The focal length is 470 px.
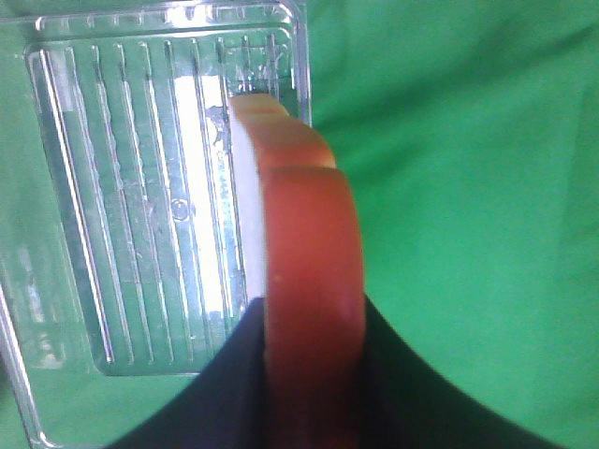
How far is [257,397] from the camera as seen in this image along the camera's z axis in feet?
0.26

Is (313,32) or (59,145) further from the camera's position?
(59,145)

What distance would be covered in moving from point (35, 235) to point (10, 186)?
2.6cm

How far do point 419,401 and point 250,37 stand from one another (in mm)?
170

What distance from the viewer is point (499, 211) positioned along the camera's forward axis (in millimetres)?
219

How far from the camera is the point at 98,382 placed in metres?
0.26

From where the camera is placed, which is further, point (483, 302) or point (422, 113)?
point (483, 302)

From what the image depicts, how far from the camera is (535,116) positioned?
205 mm

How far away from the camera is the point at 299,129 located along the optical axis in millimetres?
114

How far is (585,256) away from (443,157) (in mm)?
84

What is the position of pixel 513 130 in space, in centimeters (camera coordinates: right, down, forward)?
(9.4, -3.4, 20.7)

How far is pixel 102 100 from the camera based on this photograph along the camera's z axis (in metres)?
0.21

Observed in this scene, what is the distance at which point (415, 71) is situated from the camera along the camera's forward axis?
20.2 centimetres

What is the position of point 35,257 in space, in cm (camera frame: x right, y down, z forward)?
(-13.4, 2.5, 23.9)

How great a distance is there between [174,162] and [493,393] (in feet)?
0.66

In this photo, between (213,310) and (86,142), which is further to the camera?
(213,310)

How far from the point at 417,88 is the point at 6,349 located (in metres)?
0.25

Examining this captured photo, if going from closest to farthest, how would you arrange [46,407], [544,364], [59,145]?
[59,145], [544,364], [46,407]

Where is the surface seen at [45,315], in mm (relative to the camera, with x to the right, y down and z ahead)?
(-134, 57, 249)

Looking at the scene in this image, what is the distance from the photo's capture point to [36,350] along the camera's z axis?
25.6 cm

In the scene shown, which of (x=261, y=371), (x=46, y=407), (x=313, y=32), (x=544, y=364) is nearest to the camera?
(x=261, y=371)

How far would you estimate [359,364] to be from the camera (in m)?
0.09

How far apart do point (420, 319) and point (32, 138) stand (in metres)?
0.21
